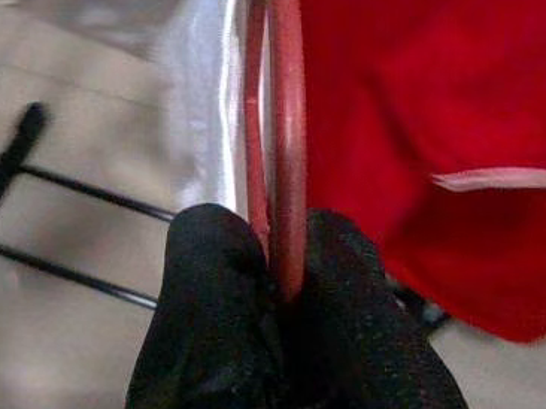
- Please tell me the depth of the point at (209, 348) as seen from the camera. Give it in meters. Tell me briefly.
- The camera is separated from the point at (209, 348) by 0.061 meters.
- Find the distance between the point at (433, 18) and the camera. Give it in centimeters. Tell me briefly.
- The point at (433, 18) lies at roughly 26.8 centimeters from the camera.
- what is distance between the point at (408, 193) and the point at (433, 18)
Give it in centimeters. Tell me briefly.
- Between the point at (408, 193) and the point at (433, 18), the distance is 12.7 centimeters.
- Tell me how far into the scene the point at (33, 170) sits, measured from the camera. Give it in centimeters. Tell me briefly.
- In this image, the depth of the point at (33, 170) is roughly 80.0 centimeters.
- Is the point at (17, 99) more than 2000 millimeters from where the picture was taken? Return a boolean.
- false
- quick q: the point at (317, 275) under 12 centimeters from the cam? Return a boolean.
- true
